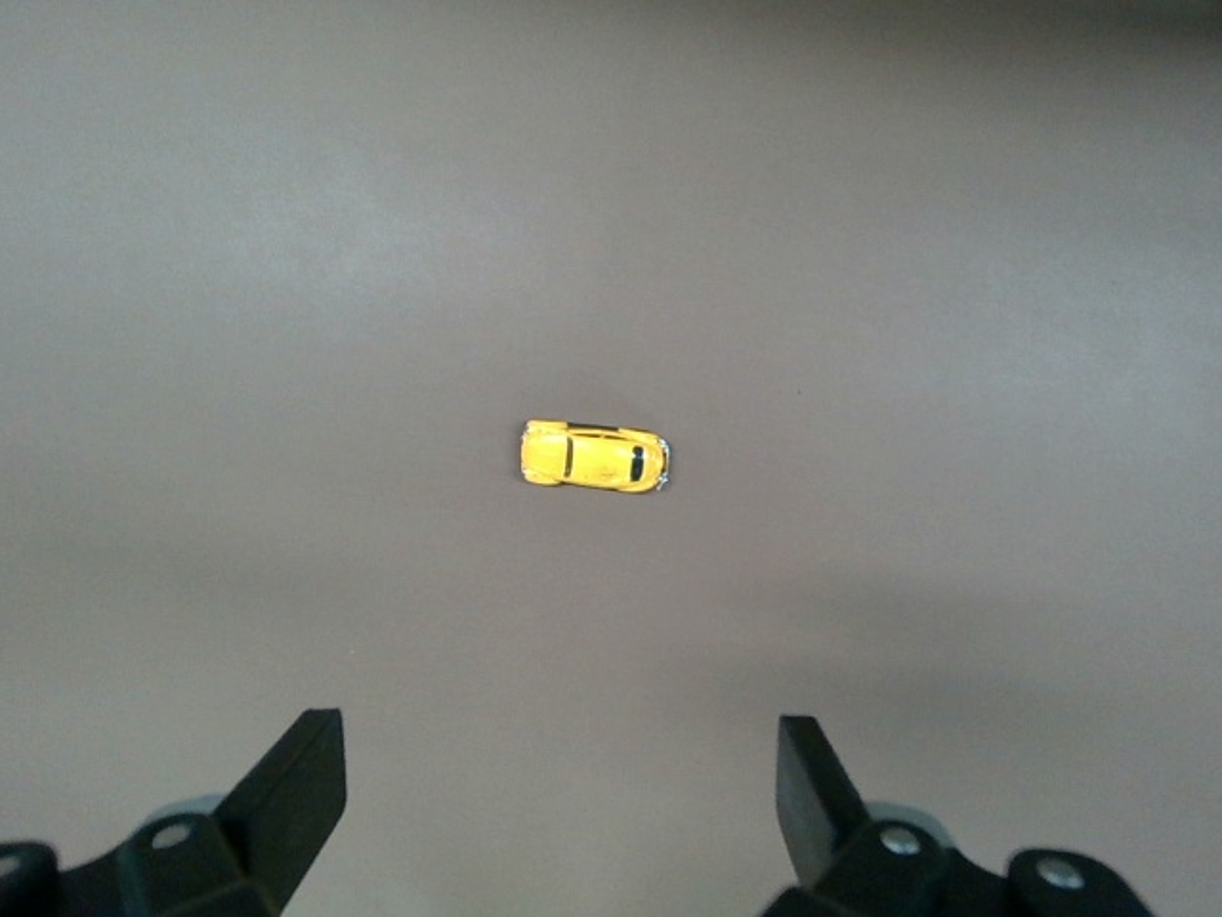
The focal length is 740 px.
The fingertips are 40.7 cm off the tabletop.
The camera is 56.2 cm above the tabletop.
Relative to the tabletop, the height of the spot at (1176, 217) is 0.0 cm.
